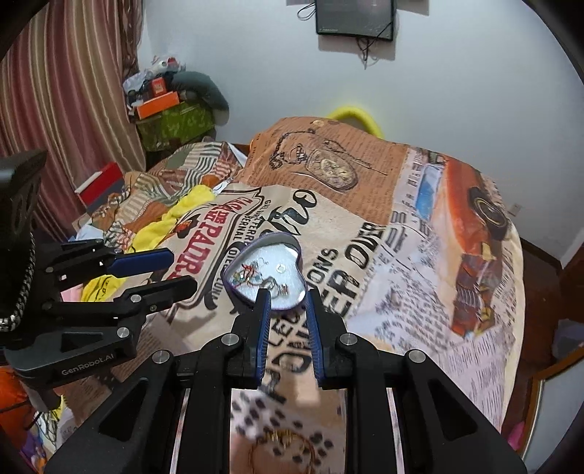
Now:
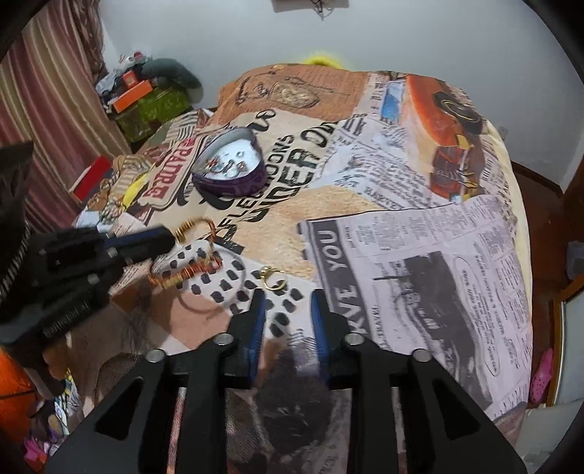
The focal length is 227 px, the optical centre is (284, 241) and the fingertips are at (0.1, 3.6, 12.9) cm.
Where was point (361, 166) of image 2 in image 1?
[399, 308]
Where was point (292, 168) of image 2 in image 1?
[331, 294]
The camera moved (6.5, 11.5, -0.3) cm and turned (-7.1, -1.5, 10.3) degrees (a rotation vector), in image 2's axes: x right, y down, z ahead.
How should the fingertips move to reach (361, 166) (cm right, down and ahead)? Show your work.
In image 1: (399, 308)
Lens distortion: too large to triangulate
Depth by eye ≈ 25.1 cm
Right of the camera ≈ 9.3 cm
Down from the camera ≈ -9.1 cm
From the fingertips = (right, down, depth) − fingertips = (9.3, -9.1, 25.1) − (0.1, 3.6, 12.9) = (9.2, -12.7, 12.2) cm
Would the fingertips close on that exact spot? no
